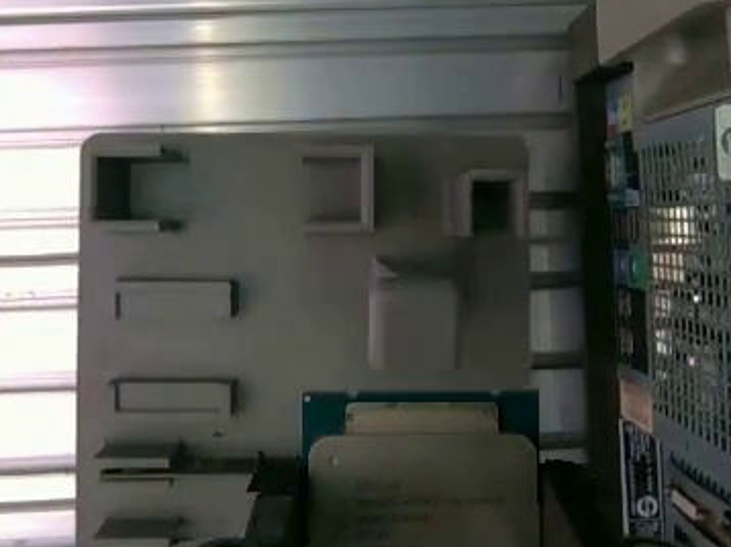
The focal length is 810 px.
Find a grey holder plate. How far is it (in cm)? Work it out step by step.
Pixel: (233, 358)
Edge pixels: (78, 346), (529, 346)
Size in the image = 529 - 78 = 451 px
Actual size ≈ 21.6 cm
Depth = focal length * actual size / size in the image = 810 * 21.6 / 451 = 38.8 cm
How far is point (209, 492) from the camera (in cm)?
38.3
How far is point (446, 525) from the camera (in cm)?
14.9
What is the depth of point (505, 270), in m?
0.394
